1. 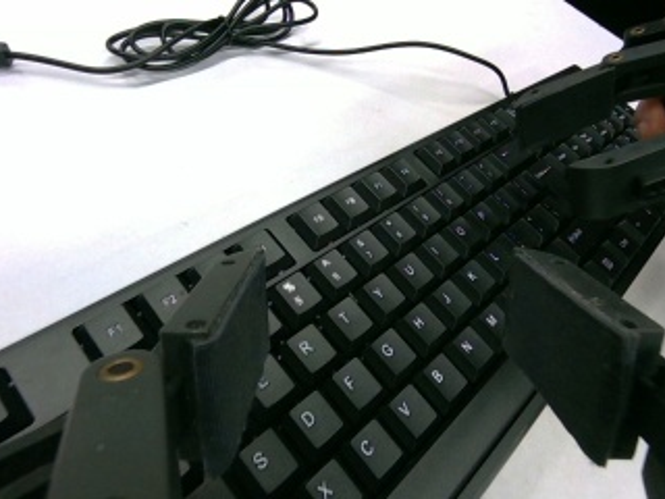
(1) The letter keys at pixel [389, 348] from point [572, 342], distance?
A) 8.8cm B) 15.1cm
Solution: A) 8.8cm
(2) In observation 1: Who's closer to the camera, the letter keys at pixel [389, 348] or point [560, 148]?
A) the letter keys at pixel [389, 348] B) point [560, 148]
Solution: A) the letter keys at pixel [389, 348]
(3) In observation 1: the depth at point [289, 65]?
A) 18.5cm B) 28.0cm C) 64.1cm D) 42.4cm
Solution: B) 28.0cm
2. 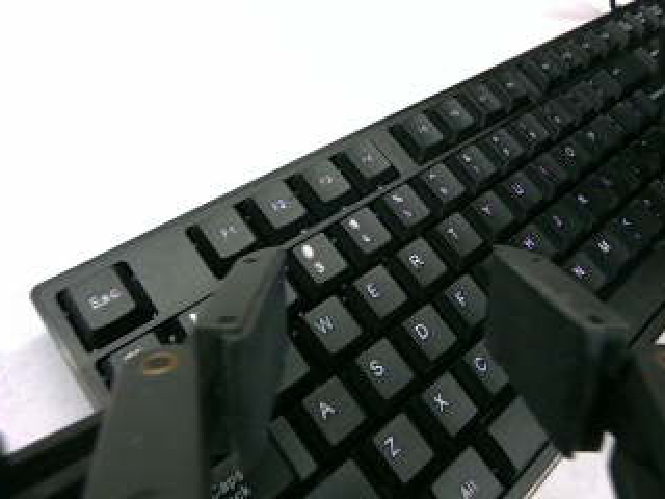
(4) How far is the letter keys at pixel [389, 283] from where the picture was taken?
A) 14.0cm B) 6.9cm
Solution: A) 14.0cm
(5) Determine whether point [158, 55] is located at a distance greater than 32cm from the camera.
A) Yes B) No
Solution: B) No
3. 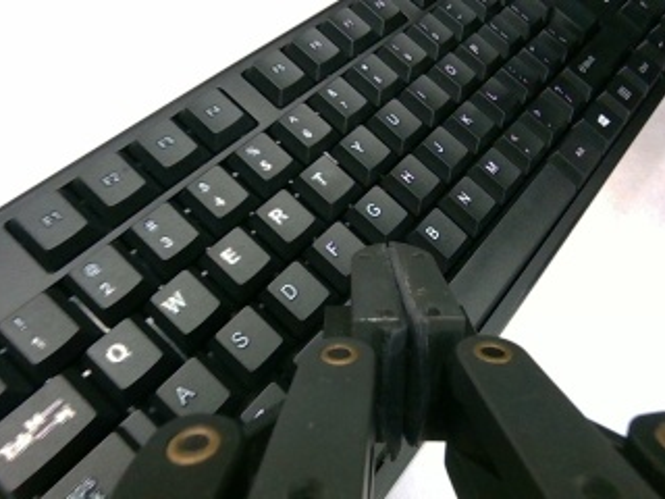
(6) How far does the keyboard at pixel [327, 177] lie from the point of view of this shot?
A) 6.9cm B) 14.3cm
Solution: B) 14.3cm
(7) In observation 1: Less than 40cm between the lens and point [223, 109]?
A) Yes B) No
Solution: A) Yes
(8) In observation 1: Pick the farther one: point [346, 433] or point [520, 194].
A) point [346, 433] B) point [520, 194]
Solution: B) point [520, 194]
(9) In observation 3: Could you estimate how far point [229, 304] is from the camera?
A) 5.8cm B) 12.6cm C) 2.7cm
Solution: B) 12.6cm
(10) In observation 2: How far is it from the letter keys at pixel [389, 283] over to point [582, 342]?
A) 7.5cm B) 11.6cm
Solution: A) 7.5cm
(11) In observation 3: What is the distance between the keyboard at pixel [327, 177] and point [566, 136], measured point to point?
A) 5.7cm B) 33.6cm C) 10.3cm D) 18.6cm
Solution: C) 10.3cm
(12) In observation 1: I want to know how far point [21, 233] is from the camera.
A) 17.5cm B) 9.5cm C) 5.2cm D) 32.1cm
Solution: A) 17.5cm
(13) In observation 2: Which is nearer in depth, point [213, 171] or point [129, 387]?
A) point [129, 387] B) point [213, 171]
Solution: A) point [129, 387]
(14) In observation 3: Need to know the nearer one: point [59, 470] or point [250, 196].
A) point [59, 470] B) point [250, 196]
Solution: A) point [59, 470]
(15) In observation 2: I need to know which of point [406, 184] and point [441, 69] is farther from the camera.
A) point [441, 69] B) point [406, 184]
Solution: A) point [441, 69]
